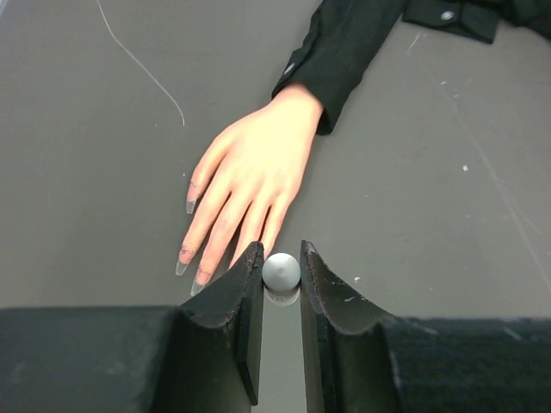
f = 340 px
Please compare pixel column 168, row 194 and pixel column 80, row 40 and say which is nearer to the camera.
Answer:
Comparing how far pixel column 168, row 194 and pixel column 80, row 40 are from the camera, the nearer is pixel column 168, row 194.
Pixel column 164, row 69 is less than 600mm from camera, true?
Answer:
yes
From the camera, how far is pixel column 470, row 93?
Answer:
The picture puts pixel column 470, row 93 at a depth of 367mm.
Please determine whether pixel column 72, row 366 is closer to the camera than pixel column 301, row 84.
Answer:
yes
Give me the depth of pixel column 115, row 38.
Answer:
From the viewpoint of this photo, pixel column 115, row 38 is 382mm away.
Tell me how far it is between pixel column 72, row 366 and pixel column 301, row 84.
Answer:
Between pixel column 72, row 366 and pixel column 301, row 84, the distance is 295mm.
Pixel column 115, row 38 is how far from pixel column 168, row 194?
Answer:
Pixel column 168, row 194 and pixel column 115, row 38 are 214mm apart.
